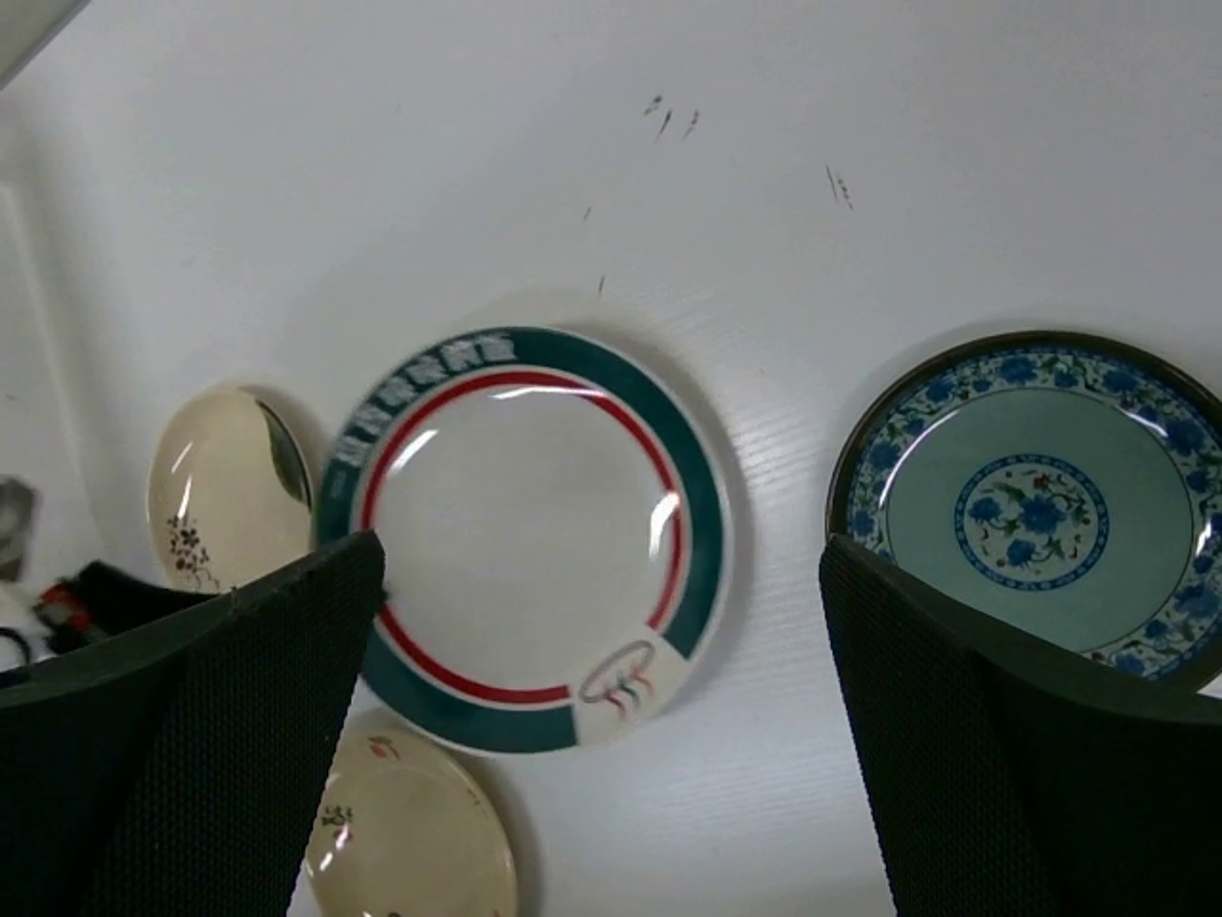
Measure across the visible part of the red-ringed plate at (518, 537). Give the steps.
Real size ≈ 21.3 cm
Edges: (465, 335), (593, 742)
Apparent size = √((593 − 465)² + (742 − 335)²) = 427 px
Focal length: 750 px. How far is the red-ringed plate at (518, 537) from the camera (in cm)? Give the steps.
Depth = focal length × real size / apparent size = 750 × 21.3 / 427 = 37.4 cm
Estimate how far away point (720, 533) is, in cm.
33.3
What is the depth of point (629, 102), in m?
0.355
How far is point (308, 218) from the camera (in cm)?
44.1
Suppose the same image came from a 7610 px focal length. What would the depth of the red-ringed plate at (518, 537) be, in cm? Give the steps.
Depth = focal length × real size / apparent size = 7610 × 21.3 / 427 = 379.6 cm
